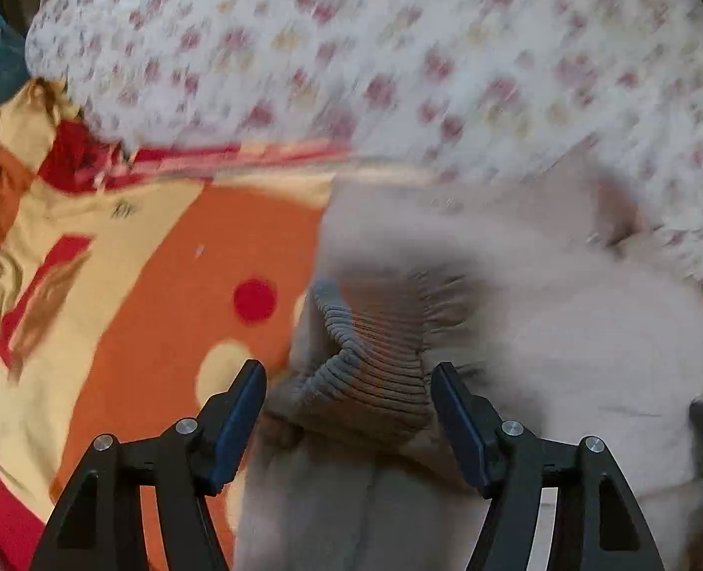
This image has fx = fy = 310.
Prompt: Are the camera and the surface at [247, 40] more than 10 cm apart? Write 1 for yes and 0 for no.
Response: 1

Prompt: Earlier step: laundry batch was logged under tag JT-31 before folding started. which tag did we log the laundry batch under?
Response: The laundry batch was logged under tag JT-31.

Prompt: Tell me how far into the scene the surface at [140, 98] sits, measured from the camera. Reply in plain English.
Response: Depth: 24.4 cm.

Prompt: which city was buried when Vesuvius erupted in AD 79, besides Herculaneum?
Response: Pompeii was buried in that eruption.

Prompt: Which sits closer to the camera, the floral sheet at [450, 58] or the surface at [189, 164], in this frame? Reply in plain English.
Response: The floral sheet at [450, 58], by the look of it.

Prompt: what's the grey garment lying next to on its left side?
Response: It's next to an orange, yellow and red patterned cloth.

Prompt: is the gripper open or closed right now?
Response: open, fingers apart

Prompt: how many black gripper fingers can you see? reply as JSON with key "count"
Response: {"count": 2}

Prompt: How far back from the lens is the orange blanket at [117, 317]? Reply in plain English.
Response: 15.6 cm from the camera.

